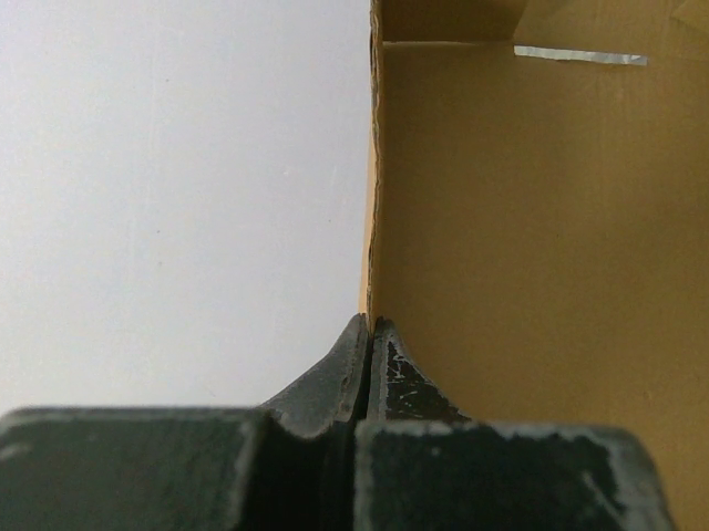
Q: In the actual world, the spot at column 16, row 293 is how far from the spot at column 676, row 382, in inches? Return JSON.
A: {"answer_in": 23.2}
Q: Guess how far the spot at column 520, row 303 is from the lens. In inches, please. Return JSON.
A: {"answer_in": 7.4}
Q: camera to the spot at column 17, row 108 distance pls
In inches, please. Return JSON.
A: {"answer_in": 17.9}
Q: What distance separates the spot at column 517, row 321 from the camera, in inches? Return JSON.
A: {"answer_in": 7.3}
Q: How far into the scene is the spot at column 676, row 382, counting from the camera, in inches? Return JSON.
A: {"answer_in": 7.1}
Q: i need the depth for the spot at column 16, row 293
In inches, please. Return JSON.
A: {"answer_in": 20.6}
